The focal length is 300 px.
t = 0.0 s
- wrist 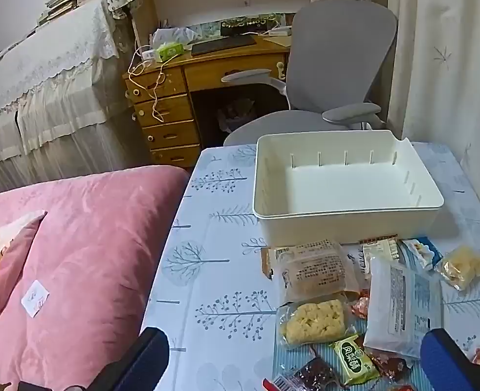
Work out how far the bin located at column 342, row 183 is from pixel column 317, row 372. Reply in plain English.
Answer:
The distance separating the bin located at column 342, row 183 and pixel column 317, row 372 is roughly 15.5 inches.
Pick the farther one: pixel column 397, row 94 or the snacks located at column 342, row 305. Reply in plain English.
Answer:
Of the two, pixel column 397, row 94 and the snacks located at column 342, row 305, the farther is pixel column 397, row 94.
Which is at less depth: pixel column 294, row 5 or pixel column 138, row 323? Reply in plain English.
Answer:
In the depth comparison of pixel column 294, row 5 and pixel column 138, row 323, the closer one is pixel column 138, row 323.
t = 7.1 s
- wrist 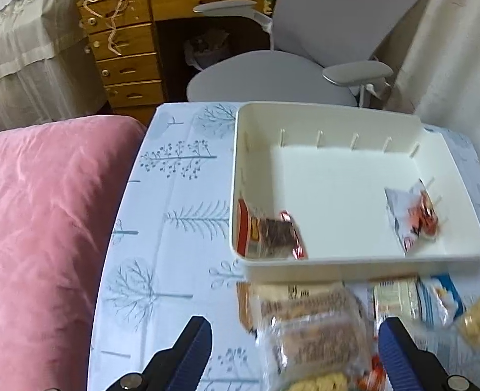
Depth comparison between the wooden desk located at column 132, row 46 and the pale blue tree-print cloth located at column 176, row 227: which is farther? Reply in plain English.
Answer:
Out of the wooden desk located at column 132, row 46 and the pale blue tree-print cloth located at column 176, row 227, the one further from the camera is the wooden desk.
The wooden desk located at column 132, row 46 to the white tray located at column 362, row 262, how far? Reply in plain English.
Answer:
Measured in 3D, the distance from the wooden desk located at column 132, row 46 to the white tray located at column 362, row 262 is 51.6 inches.
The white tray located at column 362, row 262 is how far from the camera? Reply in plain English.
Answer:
The range from the camera to the white tray located at column 362, row 262 is 11.2 inches.
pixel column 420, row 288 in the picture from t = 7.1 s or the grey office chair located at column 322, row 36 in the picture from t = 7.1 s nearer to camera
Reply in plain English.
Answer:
Of the grey office chair located at column 322, row 36 in the picture from t = 7.1 s and pixel column 420, row 288 in the picture from t = 7.1 s, the one nearer the lens is pixel column 420, row 288 in the picture from t = 7.1 s.
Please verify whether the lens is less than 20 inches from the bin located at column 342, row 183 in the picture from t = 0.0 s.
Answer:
nope
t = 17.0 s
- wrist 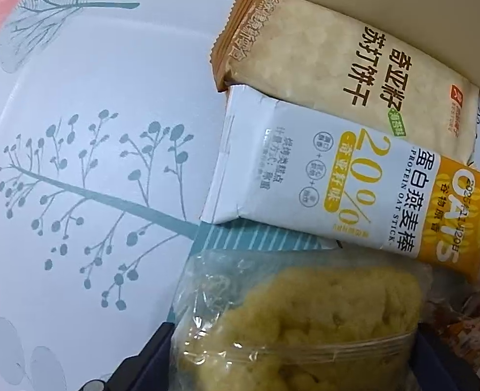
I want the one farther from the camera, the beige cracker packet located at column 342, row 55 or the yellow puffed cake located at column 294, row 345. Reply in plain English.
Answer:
Of the beige cracker packet located at column 342, row 55 and the yellow puffed cake located at column 294, row 345, the one with the larger depth is the beige cracker packet.
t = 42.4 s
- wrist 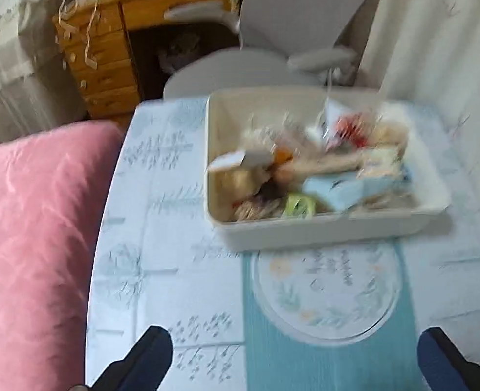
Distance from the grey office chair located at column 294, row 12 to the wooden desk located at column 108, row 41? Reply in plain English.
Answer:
distance from the wooden desk located at column 108, row 41 to the grey office chair located at column 294, row 12 is roughly 31.8 inches
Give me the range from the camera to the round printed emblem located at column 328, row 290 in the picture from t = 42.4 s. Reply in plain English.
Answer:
The distance from the camera to the round printed emblem located at column 328, row 290 in the picture from t = 42.4 s is 14.1 inches.
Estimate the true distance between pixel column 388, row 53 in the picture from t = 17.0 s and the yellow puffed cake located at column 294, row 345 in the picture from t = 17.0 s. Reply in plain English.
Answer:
From pixel column 388, row 53 in the picture from t = 17.0 s to the yellow puffed cake located at column 294, row 345 in the picture from t = 17.0 s it is 4.9 inches.
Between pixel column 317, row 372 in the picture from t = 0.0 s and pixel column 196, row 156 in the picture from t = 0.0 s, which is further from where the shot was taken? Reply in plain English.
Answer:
Ranking pixel column 196, row 156 in the picture from t = 0.0 s and pixel column 317, row 372 in the picture from t = 0.0 s by depth, the farther comes out as pixel column 196, row 156 in the picture from t = 0.0 s.
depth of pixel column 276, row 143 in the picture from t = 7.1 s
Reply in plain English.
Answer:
Along the camera's viewing axis, pixel column 276, row 143 in the picture from t = 7.1 s is 18.9 inches out.
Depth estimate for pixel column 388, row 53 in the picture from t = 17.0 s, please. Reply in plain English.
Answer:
The z-distance from the camera to pixel column 388, row 53 in the picture from t = 17.0 s is 4.4 inches.
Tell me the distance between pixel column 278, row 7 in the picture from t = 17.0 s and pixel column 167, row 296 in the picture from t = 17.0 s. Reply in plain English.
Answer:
Pixel column 167, row 296 in the picture from t = 17.0 s lies at a distance from pixel column 278, row 7 in the picture from t = 17.0 s of about 5.3 inches.
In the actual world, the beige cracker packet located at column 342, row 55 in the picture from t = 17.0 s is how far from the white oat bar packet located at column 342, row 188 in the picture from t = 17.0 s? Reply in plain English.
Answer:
The beige cracker packet located at column 342, row 55 in the picture from t = 17.0 s and the white oat bar packet located at column 342, row 188 in the picture from t = 17.0 s are 2.3 inches apart.
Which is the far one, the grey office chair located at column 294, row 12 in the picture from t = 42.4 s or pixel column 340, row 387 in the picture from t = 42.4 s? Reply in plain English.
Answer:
Between the grey office chair located at column 294, row 12 in the picture from t = 42.4 s and pixel column 340, row 387 in the picture from t = 42.4 s, the greater distance from the camera belongs to the grey office chair located at column 294, row 12 in the picture from t = 42.4 s.
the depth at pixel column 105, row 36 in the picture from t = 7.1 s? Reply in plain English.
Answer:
The camera is separated from pixel column 105, row 36 in the picture from t = 7.1 s by 43.9 inches.
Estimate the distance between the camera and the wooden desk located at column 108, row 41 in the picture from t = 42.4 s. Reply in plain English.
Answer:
The distance from the camera to the wooden desk located at column 108, row 41 in the picture from t = 42.4 s is 44.2 inches.
